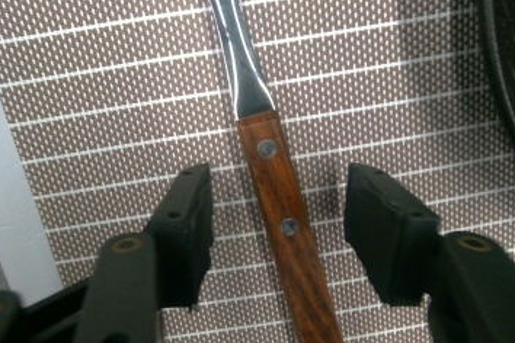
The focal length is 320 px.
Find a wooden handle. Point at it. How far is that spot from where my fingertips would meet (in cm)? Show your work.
Where the fingertips would meet: at (276, 186), depth ≈ 11.2 cm
Wooden handle: at (274, 178), depth ≈ 10.1 cm
Forward = object depth − fingertip depth = 10.1 − 11.2 = -1.1 cm
Right of the fingertips ≈ -0.2 cm
Down from the fingertips ≈ -0.3 cm
Total distance = √(forward² + right² + down²) = √((-1.1)² + (-0.2)² + (-0.3)²) = 1.2 cm
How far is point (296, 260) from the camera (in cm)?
9.5
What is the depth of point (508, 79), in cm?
8.6
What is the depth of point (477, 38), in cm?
10.4
